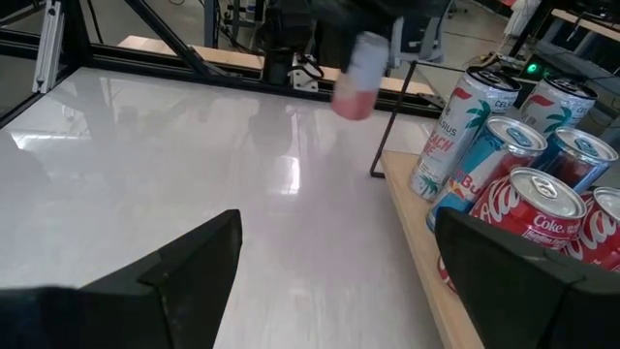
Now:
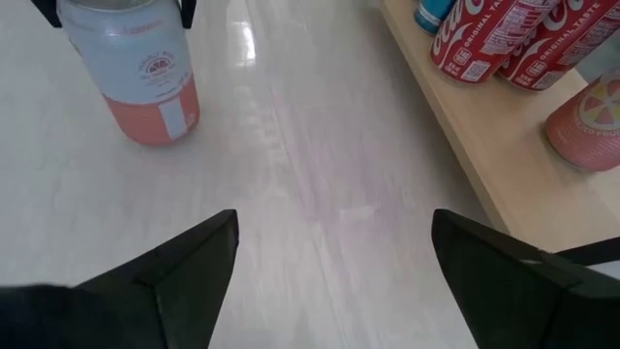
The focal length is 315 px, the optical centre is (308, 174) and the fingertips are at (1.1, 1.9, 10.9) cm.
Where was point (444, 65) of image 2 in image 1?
[448, 280]
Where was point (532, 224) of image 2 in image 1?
out of view
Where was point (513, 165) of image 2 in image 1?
out of view
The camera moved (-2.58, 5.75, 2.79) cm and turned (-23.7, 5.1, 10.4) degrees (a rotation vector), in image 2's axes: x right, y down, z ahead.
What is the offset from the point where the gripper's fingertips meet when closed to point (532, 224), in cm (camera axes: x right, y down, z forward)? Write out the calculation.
In image 1: out of view, so can't triangulate
Depth ≈ 22.7 cm
Right of the camera ≈ 16.3 cm
Down from the camera ≈ 3.7 cm
From the fingertips = (right, down, depth) - fingertips = (16.3, 3.7, 22.7) - (1.1, 1.9, 10.9) = (15.2, 1.8, 11.8) cm
Is that point where the fingertips would close? no
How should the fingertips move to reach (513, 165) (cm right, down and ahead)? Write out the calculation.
In image 1: out of view, so can't triangulate
Depth ≈ 25.3 cm
Right of the camera ≈ 16.7 cm
Down from the camera ≈ -0.7 cm
From the fingertips = (right, down, depth) - fingertips = (16.7, -0.7, 25.3) - (1.1, 1.9, 10.9) = (15.6, -2.6, 14.4) cm
Is that point where the fingertips would close? no
